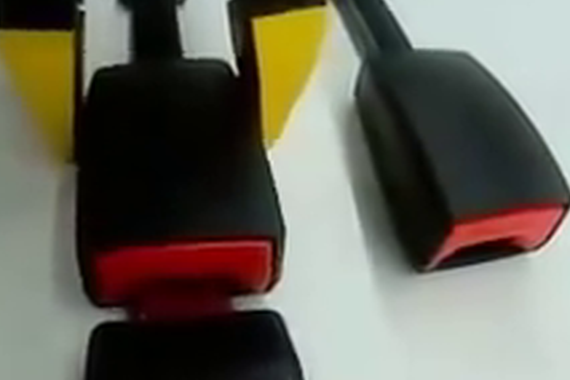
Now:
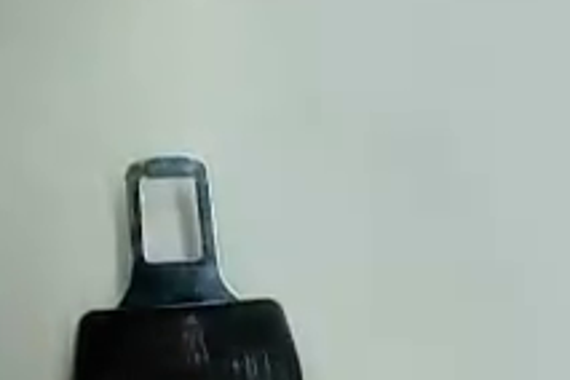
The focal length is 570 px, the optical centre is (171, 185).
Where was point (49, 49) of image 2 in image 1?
out of view
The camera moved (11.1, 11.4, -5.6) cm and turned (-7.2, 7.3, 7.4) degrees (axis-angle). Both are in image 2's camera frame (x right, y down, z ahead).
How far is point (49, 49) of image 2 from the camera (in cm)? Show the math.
In image 1: out of view, so can't triangulate
Depth by eye ~ 18.7 cm
